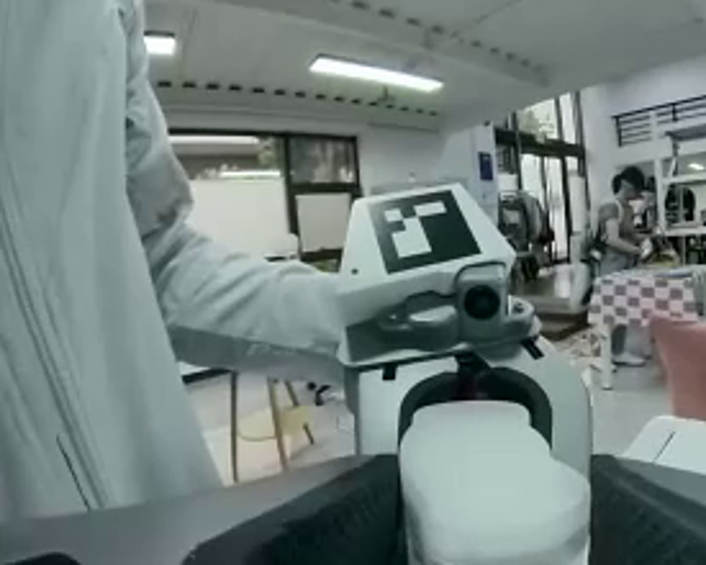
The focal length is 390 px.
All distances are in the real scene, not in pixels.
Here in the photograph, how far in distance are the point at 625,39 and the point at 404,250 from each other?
13.997ft

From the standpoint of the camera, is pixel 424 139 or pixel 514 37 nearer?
pixel 514 37

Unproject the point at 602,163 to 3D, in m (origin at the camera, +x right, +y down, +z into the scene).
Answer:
(3.751, -1.899, 4.972)

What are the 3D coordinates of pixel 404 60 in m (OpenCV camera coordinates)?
(0.417, -2.308, 3.713)

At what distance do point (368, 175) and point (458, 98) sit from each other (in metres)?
1.620

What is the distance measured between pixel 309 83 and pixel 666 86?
5.126m

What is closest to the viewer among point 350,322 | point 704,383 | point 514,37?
point 350,322

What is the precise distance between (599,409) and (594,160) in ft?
15.233

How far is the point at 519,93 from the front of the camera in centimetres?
416.9

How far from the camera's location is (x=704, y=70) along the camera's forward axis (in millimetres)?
3750

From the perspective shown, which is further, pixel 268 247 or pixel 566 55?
pixel 268 247

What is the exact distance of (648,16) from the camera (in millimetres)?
2249

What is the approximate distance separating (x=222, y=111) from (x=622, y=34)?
445.8cm

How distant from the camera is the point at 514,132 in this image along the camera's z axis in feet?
17.528

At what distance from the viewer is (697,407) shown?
2.576ft

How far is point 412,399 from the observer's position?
17.9 cm

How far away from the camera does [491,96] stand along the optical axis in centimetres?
457.2

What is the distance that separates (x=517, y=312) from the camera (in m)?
0.192

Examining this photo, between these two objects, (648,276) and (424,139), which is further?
(424,139)

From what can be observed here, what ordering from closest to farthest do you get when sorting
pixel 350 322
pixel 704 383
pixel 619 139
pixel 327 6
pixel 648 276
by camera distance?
pixel 350 322 → pixel 704 383 → pixel 648 276 → pixel 327 6 → pixel 619 139

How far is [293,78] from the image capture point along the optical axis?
4.161m

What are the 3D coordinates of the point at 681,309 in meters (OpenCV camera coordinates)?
(1.850, 0.181, 1.688)

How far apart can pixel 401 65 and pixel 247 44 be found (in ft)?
5.118
